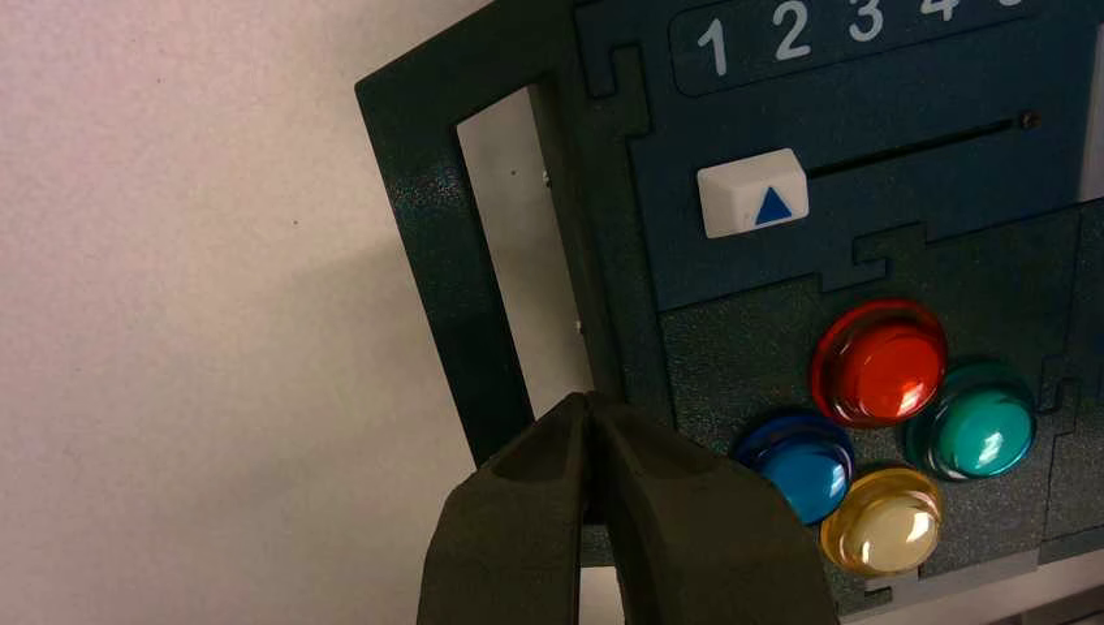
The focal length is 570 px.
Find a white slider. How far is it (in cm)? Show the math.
Position in the image: (754, 193)
Edge pixels: (701, 206), (806, 180)
Size in pixels = √((806 − 701)² + (206 − 180)²) = 108 px
Real size ≈ 2.0 cm
Depth = focal length × real size / size in pixels = 570 × 2.0 / 108 = 10.6 cm
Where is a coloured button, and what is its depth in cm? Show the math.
Position in the image: (880, 363)
Edge pixels: (811, 363), (947, 363)
Size in pixels = 947 − 811 = 136 px
Real size ≈ 2.9 cm
Depth = focal length × real size / size in pixels = 570 × 2.9 / 136 = 12.2 cm
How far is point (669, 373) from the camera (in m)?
0.126
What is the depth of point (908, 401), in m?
0.126
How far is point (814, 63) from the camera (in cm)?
10.7
